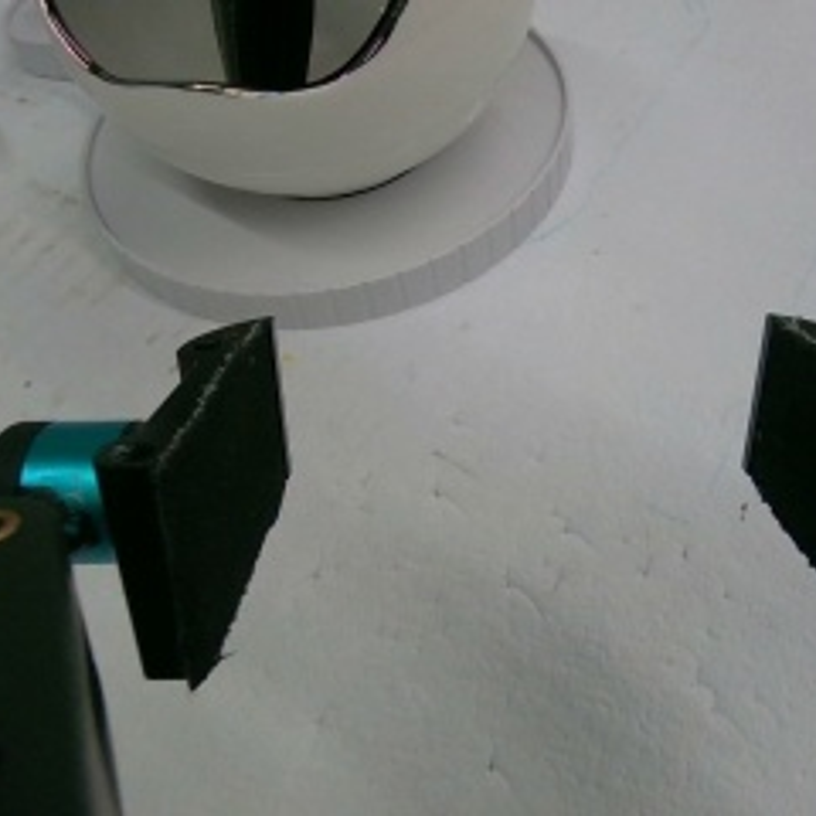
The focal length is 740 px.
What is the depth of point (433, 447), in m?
0.19
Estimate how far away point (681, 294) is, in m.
0.21
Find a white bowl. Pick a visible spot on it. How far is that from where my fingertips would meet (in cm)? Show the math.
Where the fingertips would meet: at (516, 450), depth ≈ 11.2 cm
White bowl: at (413, 59), depth ≈ 17.0 cm
Ahead = object depth - fingertip depth = 17.0 - 11.2 = 5.8 cm
Right of the fingertips ≈ -1.9 cm
Down from the fingertips ≈ -8.7 cm
Distance = √(ahead² + right² + down²) = √(5.8² + (-1.9)² + (-8.7)²) = 10.6 cm
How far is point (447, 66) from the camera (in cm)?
17.8
